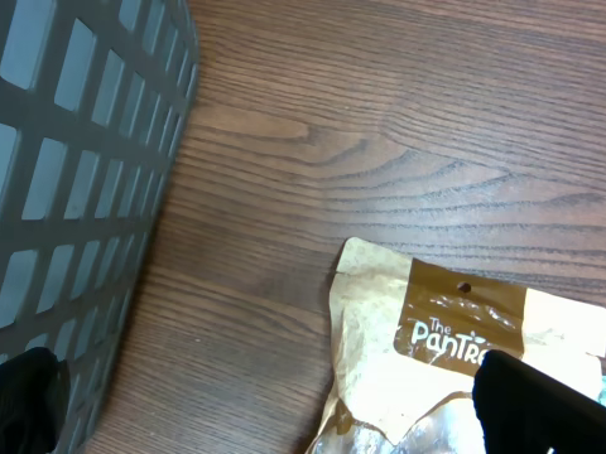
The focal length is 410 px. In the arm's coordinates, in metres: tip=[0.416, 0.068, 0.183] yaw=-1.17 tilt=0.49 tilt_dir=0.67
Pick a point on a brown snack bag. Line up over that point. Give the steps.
Brown snack bag: at (423, 315)
Where the gripper would land: (294, 282)
Error right in the image ≈ 0.078 m
Error up in the image ≈ -0.014 m
Image right, in the arm's axes = (cos(yaw), sin(yaw)) = (cos(-1.17), sin(-1.17)) = (0.390, -0.921)
Image up, in the arm's axes = (-sin(yaw), cos(yaw)) = (0.921, 0.390)
Move = error right · image right + error up · image up = 0.078 · (0.390, -0.921) + (-0.014) · (0.921, 0.390) = (0.018, -0.077) m
Target = tip + move = (0.416, 0.068) + (0.018, -0.077) = (0.434, -0.009) m
Distance to move = √(0.018² + (-0.077)²) = 0.079 m
Lined up before moving (within 0.02 m)? 0.079 ≥ 0.02, so no
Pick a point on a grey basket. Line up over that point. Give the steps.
Grey basket: at (24, 95)
Where the gripper would land: (294, 282)
Error right in the image ≈ -0.066 m
Error up in the image ≈ 0.070 m
Image right, in the arm's axes = (cos(yaw), sin(yaw)) = (cos(-1.17), sin(-1.17)) = (0.390, -0.921)
Image up, in the arm's axes = (-sin(yaw), cos(yaw)) = (0.921, 0.390)
Move = error right · image right + error up · image up = -0.066 · (0.390, -0.921) + 0.070 · (0.921, 0.390) = (0.039, 0.088) m
Target = tip + move = (0.416, 0.068) + (0.039, 0.088) = (0.455, 0.156) m
Distance to move = √(0.039² + 0.088²) = 0.096 m
Lined up before moving (within 0.02 m)? 0.096 ≥ 0.02, so no
